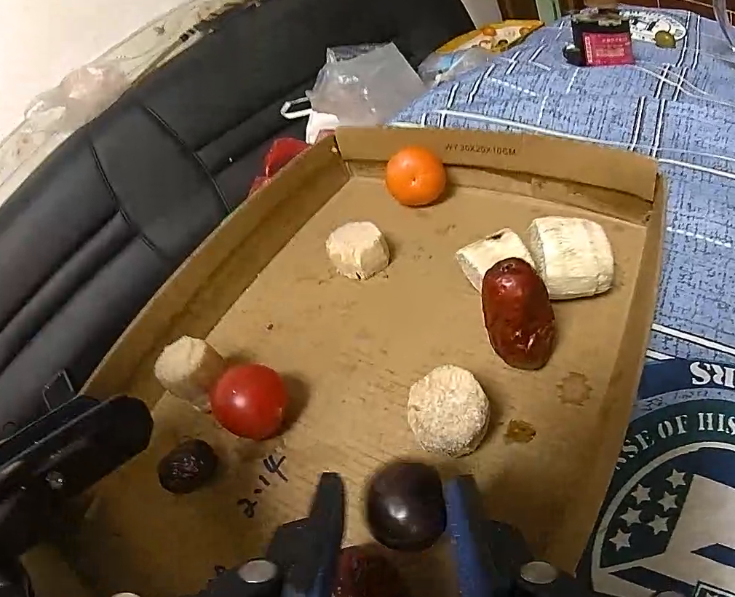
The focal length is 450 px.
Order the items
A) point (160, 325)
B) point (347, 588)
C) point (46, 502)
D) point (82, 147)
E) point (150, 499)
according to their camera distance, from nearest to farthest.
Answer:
point (46, 502), point (347, 588), point (150, 499), point (160, 325), point (82, 147)

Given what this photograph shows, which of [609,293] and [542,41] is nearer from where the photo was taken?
[609,293]

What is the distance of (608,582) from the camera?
10.5cm

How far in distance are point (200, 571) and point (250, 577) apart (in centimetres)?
10.1

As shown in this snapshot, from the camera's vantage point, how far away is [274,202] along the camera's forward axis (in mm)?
261

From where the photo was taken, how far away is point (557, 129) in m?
0.28

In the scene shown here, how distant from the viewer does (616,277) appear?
179mm

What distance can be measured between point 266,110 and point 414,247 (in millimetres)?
882

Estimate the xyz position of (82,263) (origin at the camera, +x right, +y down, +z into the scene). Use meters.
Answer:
(-0.640, -0.102, 0.860)

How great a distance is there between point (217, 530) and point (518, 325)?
0.450ft

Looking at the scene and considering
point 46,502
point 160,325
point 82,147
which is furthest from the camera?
point 82,147

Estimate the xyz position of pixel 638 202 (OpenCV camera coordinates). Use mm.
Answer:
(130, -52, 186)

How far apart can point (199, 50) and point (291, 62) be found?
8.95 inches

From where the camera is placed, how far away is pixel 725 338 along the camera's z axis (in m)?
0.14

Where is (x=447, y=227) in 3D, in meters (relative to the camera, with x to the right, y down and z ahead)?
(0.042, -0.038, 0.234)

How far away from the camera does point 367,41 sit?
1019 mm

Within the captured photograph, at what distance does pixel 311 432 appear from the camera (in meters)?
0.17

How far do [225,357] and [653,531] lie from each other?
205 mm

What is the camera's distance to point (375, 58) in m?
0.72

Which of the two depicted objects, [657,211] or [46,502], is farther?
[657,211]

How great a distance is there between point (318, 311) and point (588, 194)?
149 millimetres

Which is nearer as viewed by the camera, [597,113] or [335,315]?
[335,315]

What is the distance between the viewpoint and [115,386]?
195 mm
